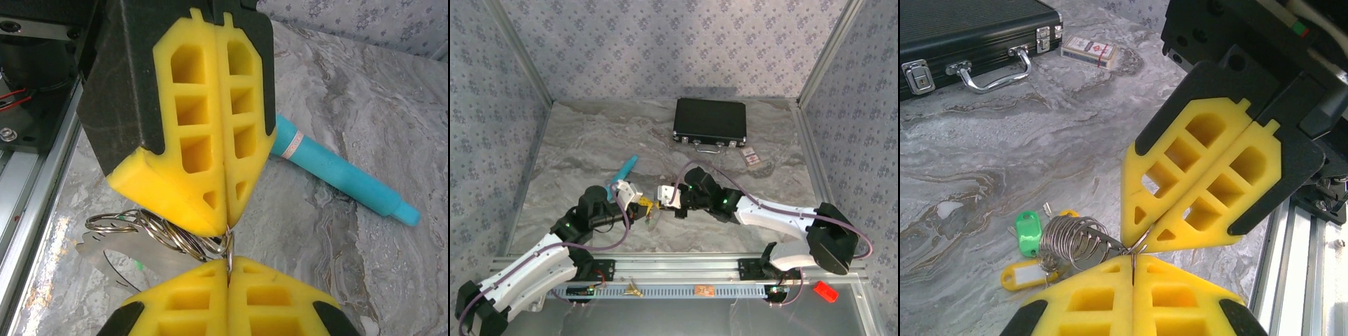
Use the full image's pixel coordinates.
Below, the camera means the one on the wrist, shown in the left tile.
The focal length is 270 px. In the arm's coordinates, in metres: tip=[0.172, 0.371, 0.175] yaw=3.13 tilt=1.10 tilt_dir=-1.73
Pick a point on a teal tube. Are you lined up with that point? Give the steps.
Teal tube: at (343, 171)
Going straight down, the gripper lands at: (175, 327)
Offset right in the image ~ 0.170 m
Offset up in the image ~ 0.151 m
Image right, in the arm's axes = (cos(yaw), sin(yaw)) = (cos(3.13), sin(3.13)) = (-1.000, 0.012)
Image up, in the arm's axes = (-sin(yaw), cos(yaw)) = (-0.012, -1.000)
Move = offset right * image right + offset up * image up = 0.170 * (-1.000, 0.012) + 0.151 * (-0.012, -1.000) = (-0.172, -0.149) m
Goal = tip + move = (0.172, 0.371) + (-0.172, -0.149) = (0.000, 0.222) m
Length of the move = sqrt((-0.172)**2 + (-0.149)**2) = 0.228 m
Lined up (within 0.02 m)? 0.228 >= 0.02, so no
